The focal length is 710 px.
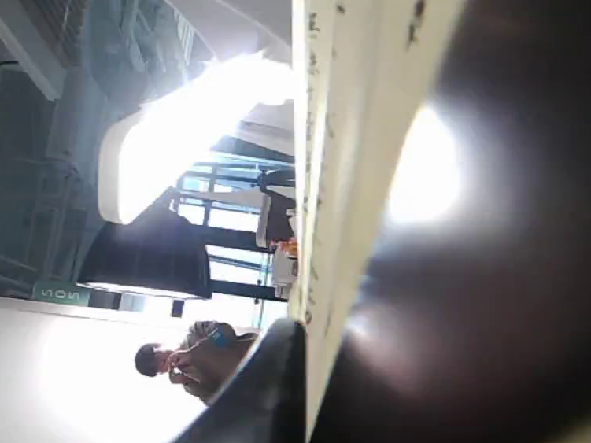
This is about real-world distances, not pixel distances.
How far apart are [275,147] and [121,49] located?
3.431m

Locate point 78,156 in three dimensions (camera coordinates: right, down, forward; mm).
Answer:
(-1669, -505, 5666)

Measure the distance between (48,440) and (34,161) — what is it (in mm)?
1949

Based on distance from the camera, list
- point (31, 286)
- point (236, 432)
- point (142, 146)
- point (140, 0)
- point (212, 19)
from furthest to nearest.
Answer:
point (140, 0)
point (31, 286)
point (212, 19)
point (142, 146)
point (236, 432)

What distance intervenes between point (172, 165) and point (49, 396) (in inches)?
170.92

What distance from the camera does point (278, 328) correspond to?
116 millimetres

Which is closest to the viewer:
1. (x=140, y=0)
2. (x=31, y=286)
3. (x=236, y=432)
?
(x=236, y=432)

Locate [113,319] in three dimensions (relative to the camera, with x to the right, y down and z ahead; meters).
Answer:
(-1.125, 0.605, 4.576)

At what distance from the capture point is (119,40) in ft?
20.255

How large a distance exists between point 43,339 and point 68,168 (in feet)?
4.804

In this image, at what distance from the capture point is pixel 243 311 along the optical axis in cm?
460.9

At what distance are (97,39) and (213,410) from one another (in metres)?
6.112

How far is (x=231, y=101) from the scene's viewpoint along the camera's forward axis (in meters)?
0.429

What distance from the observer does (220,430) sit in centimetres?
8.3

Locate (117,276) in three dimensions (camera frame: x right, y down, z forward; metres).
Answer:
(-0.901, 0.279, 3.736)

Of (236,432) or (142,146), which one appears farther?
(142,146)

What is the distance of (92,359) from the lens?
4.444m

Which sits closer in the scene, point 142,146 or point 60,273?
point 142,146

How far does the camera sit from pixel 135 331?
453.9 centimetres

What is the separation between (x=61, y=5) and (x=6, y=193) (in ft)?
4.449

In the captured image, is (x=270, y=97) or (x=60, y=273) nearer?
(x=270, y=97)

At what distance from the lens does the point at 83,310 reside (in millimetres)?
4596

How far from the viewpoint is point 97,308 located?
495.9 centimetres
